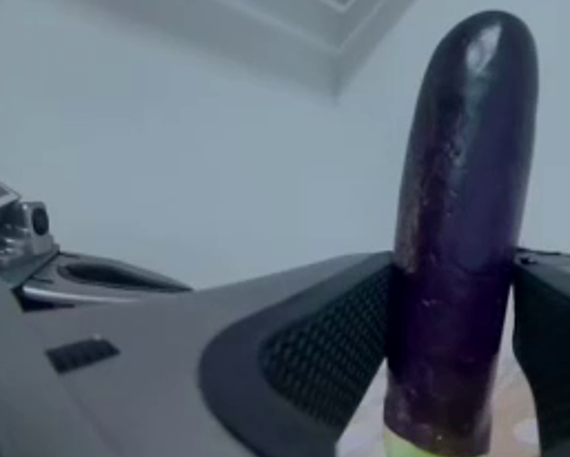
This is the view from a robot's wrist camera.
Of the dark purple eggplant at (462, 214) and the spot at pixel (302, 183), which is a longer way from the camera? the spot at pixel (302, 183)
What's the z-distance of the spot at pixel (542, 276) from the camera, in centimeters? 8.2 centimeters
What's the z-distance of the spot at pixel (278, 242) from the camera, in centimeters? 102.3 centimeters
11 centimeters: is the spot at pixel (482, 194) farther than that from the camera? no
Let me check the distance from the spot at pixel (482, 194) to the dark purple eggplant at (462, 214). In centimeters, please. 0.9 centimeters
